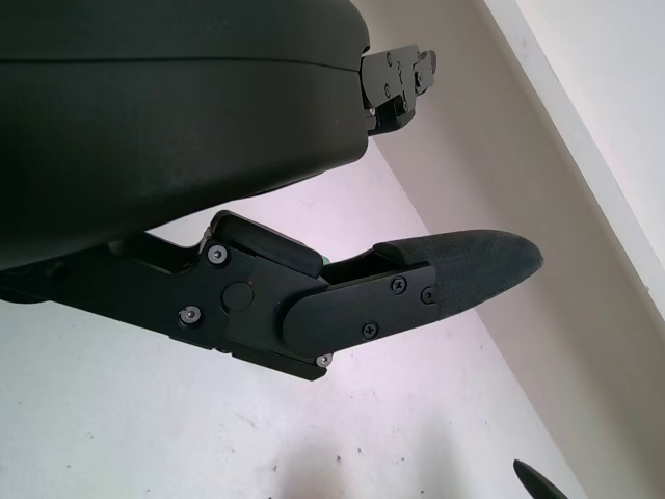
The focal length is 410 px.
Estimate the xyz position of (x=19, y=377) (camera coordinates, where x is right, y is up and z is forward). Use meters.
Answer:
(-0.111, -0.047, 0.143)

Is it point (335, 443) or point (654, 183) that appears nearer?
point (335, 443)

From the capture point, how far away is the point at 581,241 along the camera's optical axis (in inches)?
22.05

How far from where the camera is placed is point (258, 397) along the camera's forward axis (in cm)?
22.2

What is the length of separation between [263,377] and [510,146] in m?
0.482

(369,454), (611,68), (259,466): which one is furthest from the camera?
(611,68)

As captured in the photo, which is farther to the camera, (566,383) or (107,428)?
(566,383)

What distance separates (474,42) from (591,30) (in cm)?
13.4

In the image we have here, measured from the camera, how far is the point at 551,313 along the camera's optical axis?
60.4 centimetres

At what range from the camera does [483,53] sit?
0.533m

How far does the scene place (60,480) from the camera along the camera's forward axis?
13.8 cm

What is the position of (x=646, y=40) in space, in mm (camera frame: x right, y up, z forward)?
(368, 241, 473)

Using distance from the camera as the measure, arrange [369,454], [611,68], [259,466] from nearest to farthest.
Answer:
[259,466], [369,454], [611,68]

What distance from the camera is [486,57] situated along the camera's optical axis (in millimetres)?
533

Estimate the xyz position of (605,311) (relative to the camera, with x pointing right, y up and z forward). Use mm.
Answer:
(391, -94, 578)

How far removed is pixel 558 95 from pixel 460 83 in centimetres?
12.5

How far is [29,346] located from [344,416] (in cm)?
18.8

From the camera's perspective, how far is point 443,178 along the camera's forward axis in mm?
605

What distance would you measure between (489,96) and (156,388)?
0.539 meters

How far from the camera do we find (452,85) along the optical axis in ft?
1.843

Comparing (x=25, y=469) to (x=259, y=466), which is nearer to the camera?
(x=25, y=469)

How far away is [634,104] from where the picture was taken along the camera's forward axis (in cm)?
49.4

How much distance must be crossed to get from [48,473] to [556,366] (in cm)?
66.5
